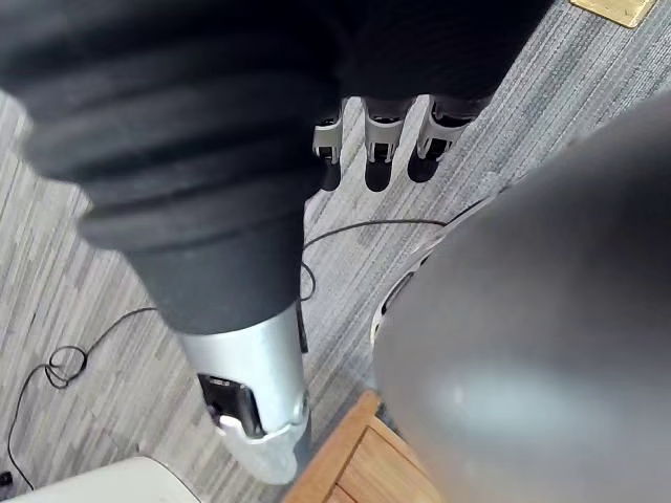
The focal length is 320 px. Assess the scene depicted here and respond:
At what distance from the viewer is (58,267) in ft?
3.351

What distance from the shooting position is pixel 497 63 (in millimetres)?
75

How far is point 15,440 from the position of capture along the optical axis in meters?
1.107

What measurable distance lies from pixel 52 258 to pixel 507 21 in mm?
1354

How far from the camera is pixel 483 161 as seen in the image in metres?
0.577

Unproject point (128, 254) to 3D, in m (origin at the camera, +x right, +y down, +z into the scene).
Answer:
(-0.036, -0.002, 0.058)

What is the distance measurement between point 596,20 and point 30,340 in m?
1.713

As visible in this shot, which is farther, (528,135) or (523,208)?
(528,135)

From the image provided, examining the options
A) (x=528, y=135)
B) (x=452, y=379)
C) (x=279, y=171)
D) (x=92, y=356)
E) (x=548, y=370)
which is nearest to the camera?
(x=279, y=171)

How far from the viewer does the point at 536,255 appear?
0.084 meters

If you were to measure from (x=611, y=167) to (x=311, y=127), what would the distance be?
0.182ft

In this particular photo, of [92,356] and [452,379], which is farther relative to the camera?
[92,356]

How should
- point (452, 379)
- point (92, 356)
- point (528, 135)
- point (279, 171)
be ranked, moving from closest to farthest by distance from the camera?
point (279, 171)
point (452, 379)
point (528, 135)
point (92, 356)

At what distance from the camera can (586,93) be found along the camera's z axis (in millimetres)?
520

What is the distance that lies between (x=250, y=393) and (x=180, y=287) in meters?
0.030

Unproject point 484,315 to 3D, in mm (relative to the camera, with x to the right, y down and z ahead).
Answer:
(45, 15, 90)

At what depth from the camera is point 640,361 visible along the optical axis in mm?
63

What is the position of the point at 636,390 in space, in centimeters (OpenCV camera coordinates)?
(6.3, 2.6, 6.3)

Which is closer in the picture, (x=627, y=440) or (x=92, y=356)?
(x=627, y=440)

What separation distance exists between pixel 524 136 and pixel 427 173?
0.504 metres

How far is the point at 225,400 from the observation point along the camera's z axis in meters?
0.074

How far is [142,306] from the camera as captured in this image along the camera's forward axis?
880mm

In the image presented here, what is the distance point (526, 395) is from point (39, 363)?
145.0 centimetres
